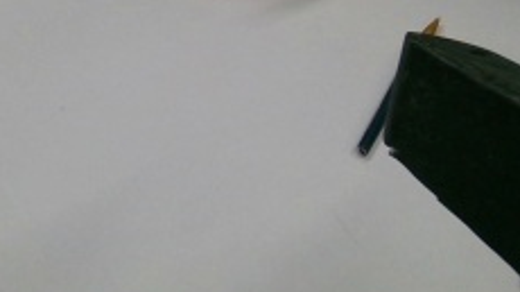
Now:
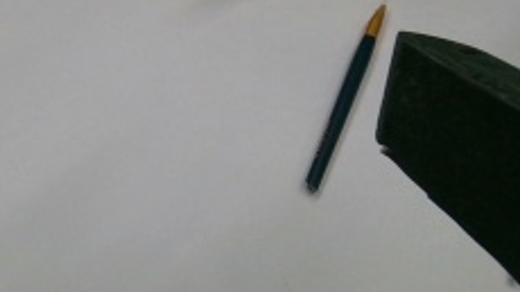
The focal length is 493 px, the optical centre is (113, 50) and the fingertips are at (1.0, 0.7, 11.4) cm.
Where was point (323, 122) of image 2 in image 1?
[366, 121]
